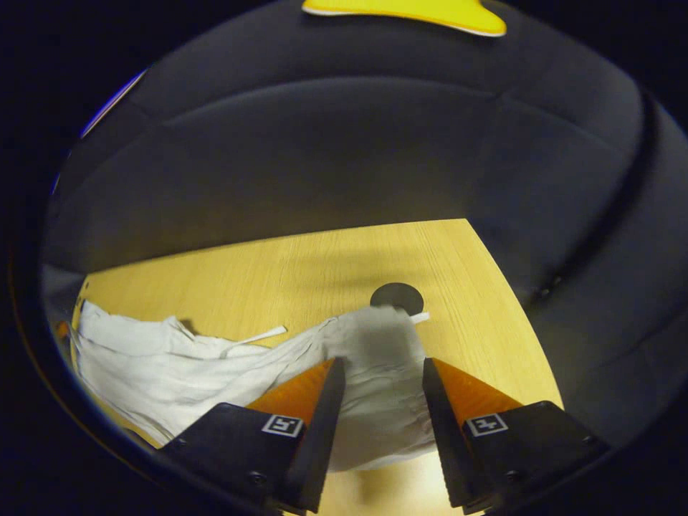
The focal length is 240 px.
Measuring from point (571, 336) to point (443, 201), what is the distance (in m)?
0.36

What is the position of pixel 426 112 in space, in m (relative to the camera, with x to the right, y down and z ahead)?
(0.073, -0.165, 0.174)

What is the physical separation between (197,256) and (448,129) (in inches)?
15.22

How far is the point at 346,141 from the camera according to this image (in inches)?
8.17

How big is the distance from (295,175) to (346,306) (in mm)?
168

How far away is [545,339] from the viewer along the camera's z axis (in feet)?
0.92

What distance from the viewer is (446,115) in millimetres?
174

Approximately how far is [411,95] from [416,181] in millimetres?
119

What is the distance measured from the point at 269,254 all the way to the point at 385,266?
147mm

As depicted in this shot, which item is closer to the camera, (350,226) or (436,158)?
(436,158)

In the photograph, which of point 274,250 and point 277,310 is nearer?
point 277,310

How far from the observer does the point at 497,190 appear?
0.815 ft

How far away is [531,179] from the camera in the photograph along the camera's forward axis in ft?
0.74

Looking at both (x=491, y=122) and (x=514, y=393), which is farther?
(x=491, y=122)

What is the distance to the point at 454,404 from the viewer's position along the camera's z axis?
7.5 centimetres

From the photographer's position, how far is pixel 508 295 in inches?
7.98

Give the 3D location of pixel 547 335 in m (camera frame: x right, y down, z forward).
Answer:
(0.372, 0.167, 0.278)

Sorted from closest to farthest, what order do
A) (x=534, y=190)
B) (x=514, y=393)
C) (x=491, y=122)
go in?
(x=514, y=393) < (x=491, y=122) < (x=534, y=190)

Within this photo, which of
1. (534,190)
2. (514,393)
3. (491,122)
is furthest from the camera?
(534,190)

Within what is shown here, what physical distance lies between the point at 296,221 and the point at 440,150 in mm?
200

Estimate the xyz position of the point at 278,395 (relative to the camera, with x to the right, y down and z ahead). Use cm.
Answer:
(-3.7, 7.7, 9.4)

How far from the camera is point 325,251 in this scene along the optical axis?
28.0cm

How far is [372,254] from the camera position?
0.27 m
